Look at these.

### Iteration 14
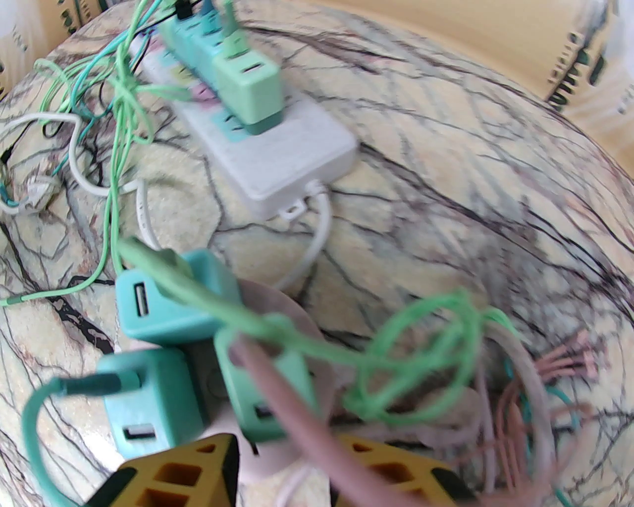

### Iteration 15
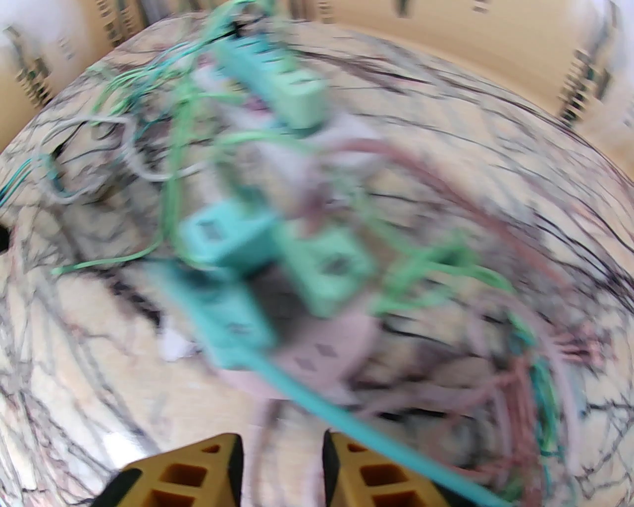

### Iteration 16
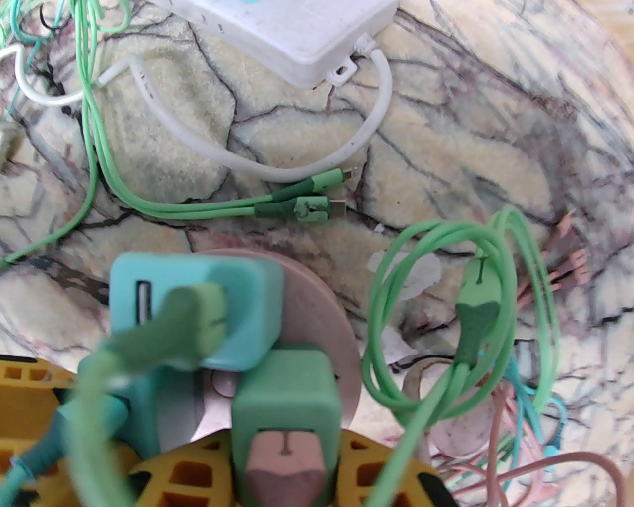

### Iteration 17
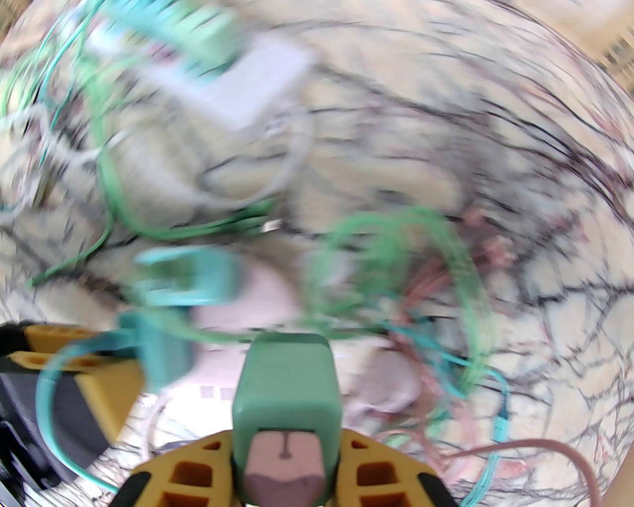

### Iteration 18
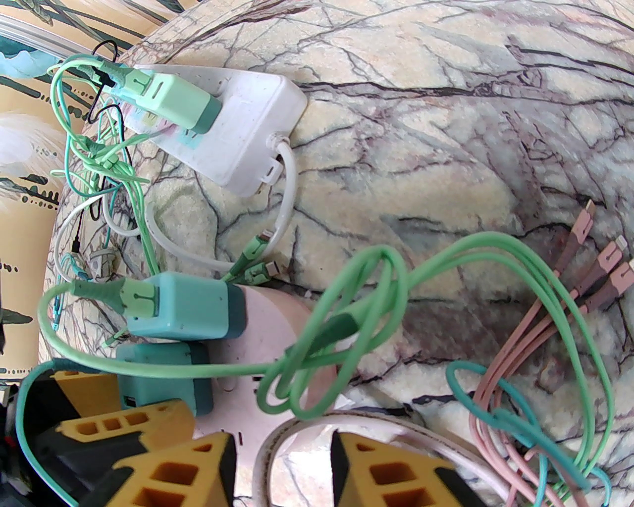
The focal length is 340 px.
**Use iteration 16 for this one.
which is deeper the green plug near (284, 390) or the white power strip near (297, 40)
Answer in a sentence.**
Ranking the green plug near (284, 390) and the white power strip near (297, 40) by depth, the farther comes out as the white power strip.

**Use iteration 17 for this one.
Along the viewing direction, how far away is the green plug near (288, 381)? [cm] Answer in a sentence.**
The green plug near (288, 381) lies at roughly 7.4 cm from the camera.

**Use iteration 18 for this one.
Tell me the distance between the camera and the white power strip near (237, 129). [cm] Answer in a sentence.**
The white power strip near (237, 129) is at a depth of 18.8 cm.

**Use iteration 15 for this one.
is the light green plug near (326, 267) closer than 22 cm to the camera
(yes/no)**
Yes.

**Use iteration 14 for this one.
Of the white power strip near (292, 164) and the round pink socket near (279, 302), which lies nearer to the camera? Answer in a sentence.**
Looking at the white power strip near (292, 164) and the round pink socket near (279, 302), the camera sits closer to the round pink socket.

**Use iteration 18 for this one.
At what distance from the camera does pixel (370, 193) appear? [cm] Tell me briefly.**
From the lens, pixel (370, 193) is about 16.6 cm away.

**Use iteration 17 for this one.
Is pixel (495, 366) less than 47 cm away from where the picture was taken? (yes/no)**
Yes.

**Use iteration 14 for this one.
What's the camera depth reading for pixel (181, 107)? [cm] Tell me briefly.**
The range from the camera to pixel (181, 107) is 21.6 cm.

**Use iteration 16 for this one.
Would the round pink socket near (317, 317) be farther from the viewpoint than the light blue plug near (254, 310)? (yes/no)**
Yes.

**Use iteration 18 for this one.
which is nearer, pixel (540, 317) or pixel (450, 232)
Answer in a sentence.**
Comparing pixel (540, 317) and pixel (450, 232), the smaller distance from the camera belongs to pixel (540, 317).

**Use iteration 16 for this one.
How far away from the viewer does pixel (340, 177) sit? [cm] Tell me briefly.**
Pixel (340, 177) sits 13.8 cm from the camera.

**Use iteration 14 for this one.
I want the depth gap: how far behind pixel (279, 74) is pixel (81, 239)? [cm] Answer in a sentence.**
Behind pixel (279, 74), at a greater camera distance, sits pixel (81, 239), by 4.7 cm.

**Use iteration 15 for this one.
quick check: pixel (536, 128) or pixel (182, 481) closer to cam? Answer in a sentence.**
Of pixel (536, 128) and pixel (182, 481), the camera is closer to pixel (182, 481).

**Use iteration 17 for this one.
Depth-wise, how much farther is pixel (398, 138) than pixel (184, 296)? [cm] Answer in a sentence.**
Pixel (398, 138) is more remote from the camera than pixel (184, 296) by 7.7 cm.

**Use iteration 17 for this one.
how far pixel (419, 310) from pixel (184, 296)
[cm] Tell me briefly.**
The distance from pixel (419, 310) to pixel (184, 296) is 14.9 cm.

